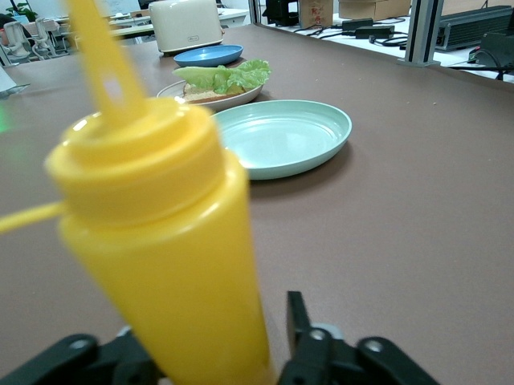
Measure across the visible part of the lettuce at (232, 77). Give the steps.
Real size ~ 14.4 cm
Edges: (187, 82), (268, 74)
Size in the image = sqrt((268 - 187)**2 + (82 - 74)**2) = 81 px
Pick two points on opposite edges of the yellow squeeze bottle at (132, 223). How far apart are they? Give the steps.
Real size ~ 3.8 cm
Edges: (84, 264), (222, 148)
Size in the image = sqrt((222 - 84)**2 + (264 - 148)**2) = 180 px
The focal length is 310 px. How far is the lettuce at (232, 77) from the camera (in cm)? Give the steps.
Distance = focal length * real size / size in the image = 310 * 14.4 / 81 = 55.1 cm
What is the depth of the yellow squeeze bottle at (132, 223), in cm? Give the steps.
Distance = focal length * real size / size in the image = 310 * 3.8 / 180 = 6.5 cm
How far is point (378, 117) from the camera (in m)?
0.426
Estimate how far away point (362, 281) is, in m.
0.206
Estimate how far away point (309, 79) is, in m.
0.623
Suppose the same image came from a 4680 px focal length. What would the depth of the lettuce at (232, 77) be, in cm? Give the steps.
Distance = focal length * real size / size in the image = 4680 * 14.4 / 81 = 832.0 cm
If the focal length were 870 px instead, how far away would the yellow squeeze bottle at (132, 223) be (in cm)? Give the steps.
Distance = focal length * real size / size in the image = 870 * 3.8 / 180 = 18.4 cm
